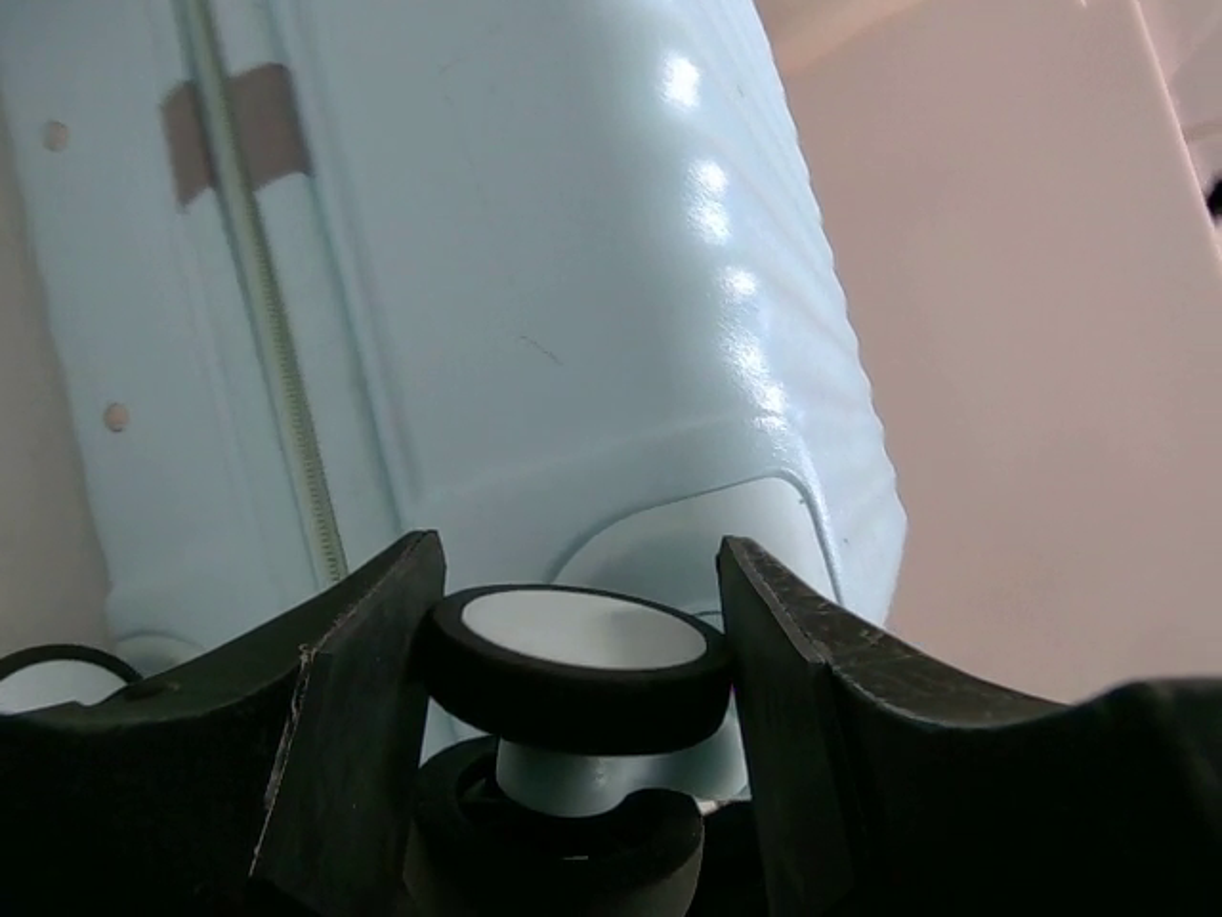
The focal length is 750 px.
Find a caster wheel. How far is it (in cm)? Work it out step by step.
Position in the image: (485, 854)
Edges: (413, 827), (701, 827)
Apparent size = 701 - 413 = 288 px
True size ≈ 4.7 cm
Depth = focal length · true size / apparent size = 750 · 4.7 / 288 = 12.2 cm
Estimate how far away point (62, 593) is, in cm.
24.7
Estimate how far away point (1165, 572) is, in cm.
64.5
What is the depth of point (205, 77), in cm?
23.3
